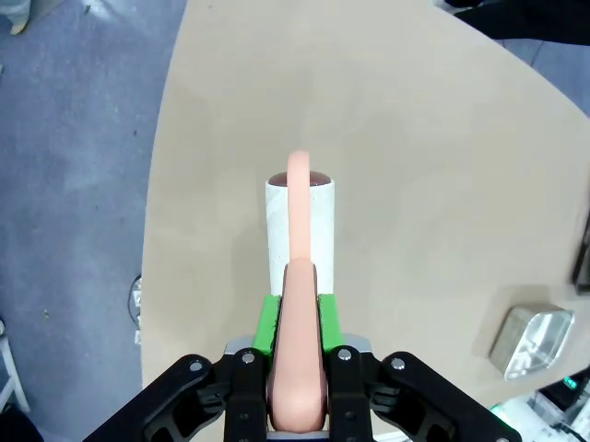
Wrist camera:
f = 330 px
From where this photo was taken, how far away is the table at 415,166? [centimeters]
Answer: I'd say 35.0 cm.
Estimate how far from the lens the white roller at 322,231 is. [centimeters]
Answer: Looks like 19.6 cm.
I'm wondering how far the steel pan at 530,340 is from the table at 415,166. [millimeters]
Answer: 461 mm or so.
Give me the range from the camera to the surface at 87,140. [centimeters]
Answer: I'd say 98.6 cm.
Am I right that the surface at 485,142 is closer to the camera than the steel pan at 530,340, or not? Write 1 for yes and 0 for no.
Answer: 1
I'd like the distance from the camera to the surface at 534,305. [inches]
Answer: 18.3 in from the camera.
